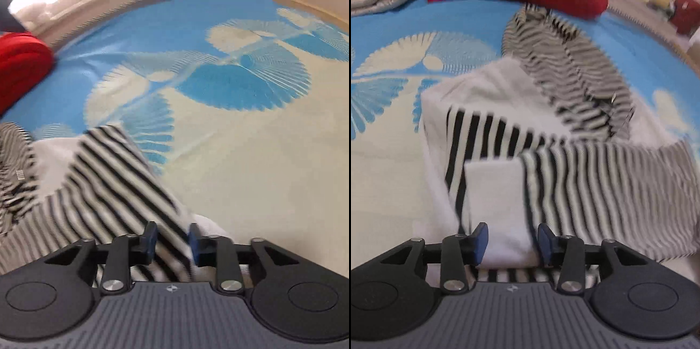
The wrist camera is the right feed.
Determine the distance from the spot at pixel (438,239) to the black-and-white striped small garment seen at (573,160). Measure in inches. -> 5.7
If I'm looking through this camera, how far away is the spot at pixel (604,316)? Measure in inches. -> 1.7
depth from camera for the black-and-white striped small garment seen at (573,160)
Measure in inches. -> 7.5
Out of the spot at pixel (528,175) and the spot at pixel (637,118), which one is the farther away? -> spot at pixel (637,118)
Kindly provide the distance between the spot at pixel (637,118) and the spot at pixel (604,316). Measure in inches. -> 13.9
Find the depth of the spot at pixel (489,78). Measure in inches. -> 9.6
Where along the depth axis is the spot at pixel (438,239), counting from the camera? Measure in inches. -> 6.2
